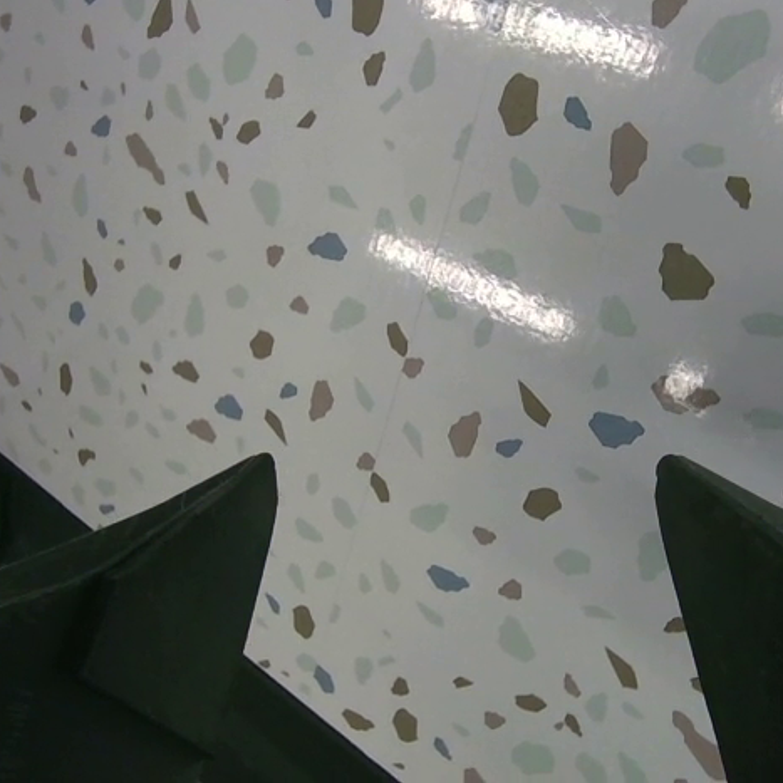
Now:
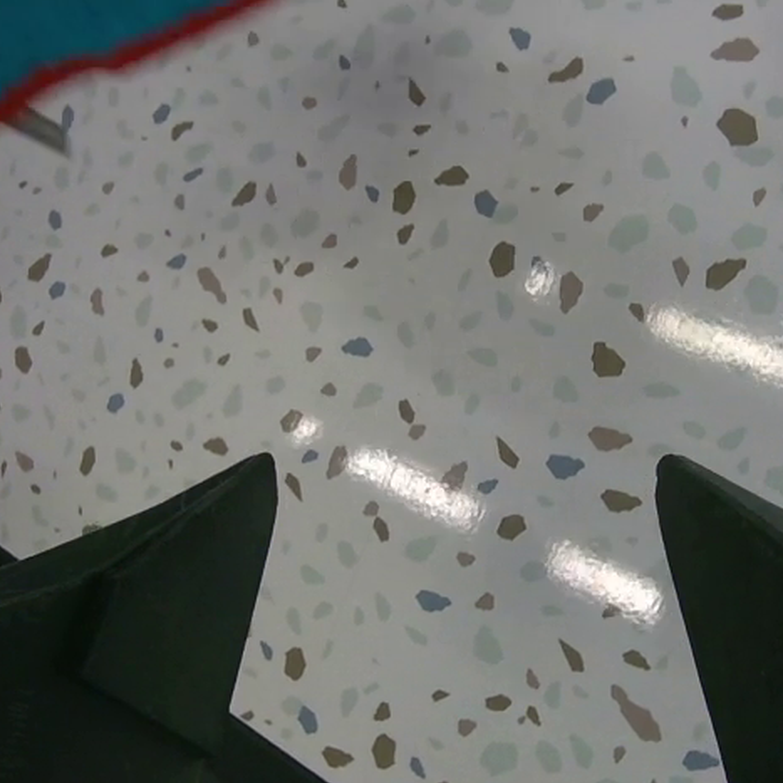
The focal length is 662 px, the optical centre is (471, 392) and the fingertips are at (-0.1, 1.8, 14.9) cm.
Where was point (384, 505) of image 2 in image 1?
[381, 459]
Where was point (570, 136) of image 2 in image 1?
out of view
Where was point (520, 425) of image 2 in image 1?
[551, 366]
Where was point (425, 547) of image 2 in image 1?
[433, 515]
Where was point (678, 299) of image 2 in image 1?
out of view
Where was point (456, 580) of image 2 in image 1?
[474, 560]
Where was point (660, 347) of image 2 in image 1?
[775, 254]
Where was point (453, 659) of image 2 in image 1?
[475, 647]
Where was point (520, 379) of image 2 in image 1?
[550, 299]
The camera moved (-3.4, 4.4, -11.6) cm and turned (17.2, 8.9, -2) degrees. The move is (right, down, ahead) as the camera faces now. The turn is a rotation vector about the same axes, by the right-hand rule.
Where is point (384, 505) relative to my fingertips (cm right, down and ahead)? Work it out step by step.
Same point in image 1: (381, 459)
Lens distortion: small
With the camera's turn undone = (381, 459) rotated by (-17.2, -8.9, 2) degrees = (254, 674)
Parallax in y = 674 - 505 = 169 px
Pixels from centre = 674 - 392 = 282 px
Depth = (focal length * move down - pixels from centre * move ahead) / parallax = (662 * 4.4 - 282 * (-11.6)) / 169 = (2912.8 - (-3271.2)) / 169 = 6184 / 169 = 36.6 cm
Right of the camera = (x - centre x) * depth / focal length = (384 - 471) * 36.6 / 662 = -4.8 cm
Down from the camera = (y - centre y) * depth / focal length = (505 - 392) * 36.6 / 662 = 6.2 cm
Offset = (right, down, depth) - fingertips = (-4.8, 6.2, 36.6) - (-0.1, 1.8, 14.9) = (-4.7, 4.4, 21.7) cm
Between the fingers? no
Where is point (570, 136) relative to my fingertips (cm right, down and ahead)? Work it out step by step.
Same point in image 1: out of view, so can't triangulate
Estimated depth: about 34.1 cm
Right of the camera: about 5.2 cm
Down from the camera: about -13.3 cm
Offset = (right, down, depth) - fingertips = (5.2, -13.3, 34.1) - (-0.1, 1.8, 14.9) = (5.3, -15.1, 19.2) cm
Between the fingers? no
